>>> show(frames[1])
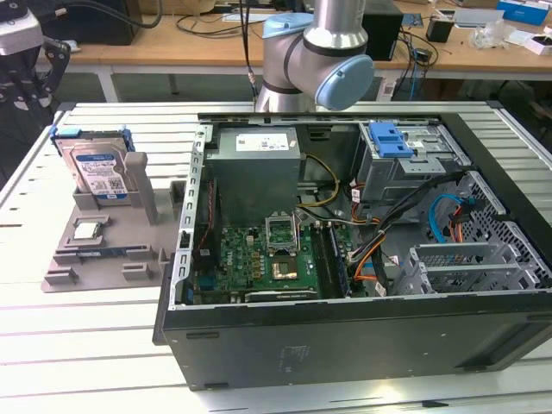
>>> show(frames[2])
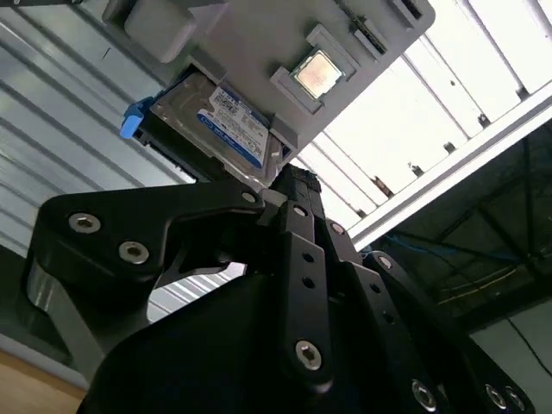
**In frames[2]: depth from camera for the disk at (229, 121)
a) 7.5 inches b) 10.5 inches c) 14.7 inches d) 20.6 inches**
b

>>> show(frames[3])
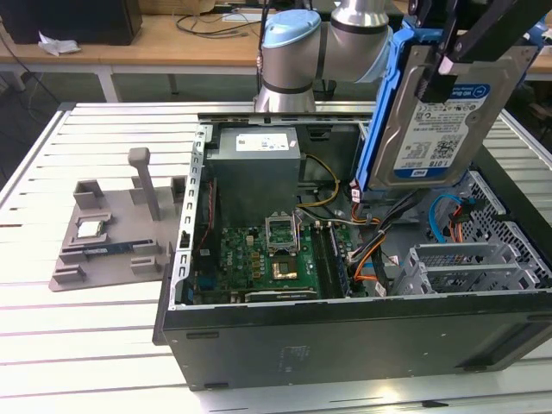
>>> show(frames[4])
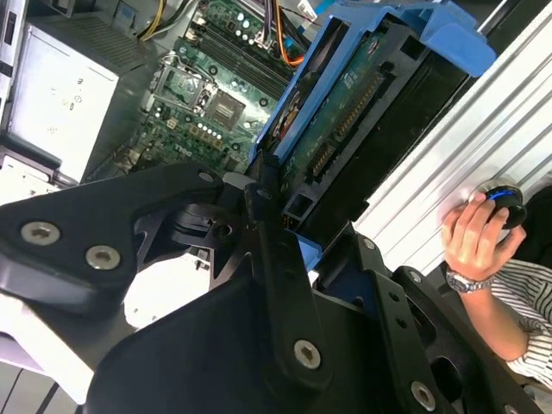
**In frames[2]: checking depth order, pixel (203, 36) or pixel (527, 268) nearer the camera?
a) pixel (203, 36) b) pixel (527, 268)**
a

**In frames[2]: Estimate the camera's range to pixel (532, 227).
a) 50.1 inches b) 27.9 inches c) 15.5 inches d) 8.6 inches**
a

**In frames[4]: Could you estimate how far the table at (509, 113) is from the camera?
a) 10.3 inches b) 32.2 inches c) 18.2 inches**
c

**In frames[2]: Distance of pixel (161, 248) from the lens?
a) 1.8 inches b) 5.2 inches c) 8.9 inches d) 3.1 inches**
d

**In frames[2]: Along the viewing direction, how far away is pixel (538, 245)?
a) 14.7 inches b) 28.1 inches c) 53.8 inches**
c

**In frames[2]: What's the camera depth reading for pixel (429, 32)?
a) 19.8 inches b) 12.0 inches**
b

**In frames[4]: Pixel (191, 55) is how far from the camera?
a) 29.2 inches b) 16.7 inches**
b

